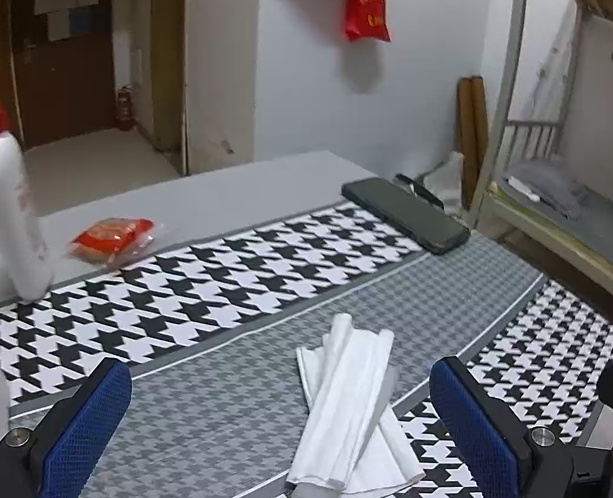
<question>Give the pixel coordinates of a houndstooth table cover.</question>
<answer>[218, 281]</answer>
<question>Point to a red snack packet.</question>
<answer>[113, 239]</answer>
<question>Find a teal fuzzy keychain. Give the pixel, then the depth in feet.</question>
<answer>Not found</answer>
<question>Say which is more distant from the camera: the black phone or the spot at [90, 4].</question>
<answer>spot at [90, 4]</answer>
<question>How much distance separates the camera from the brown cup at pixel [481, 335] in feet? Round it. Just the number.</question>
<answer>Not in frame</answer>
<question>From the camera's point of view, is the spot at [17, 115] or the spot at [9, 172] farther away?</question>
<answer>spot at [17, 115]</answer>
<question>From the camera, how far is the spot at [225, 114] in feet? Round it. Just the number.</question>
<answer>5</answer>
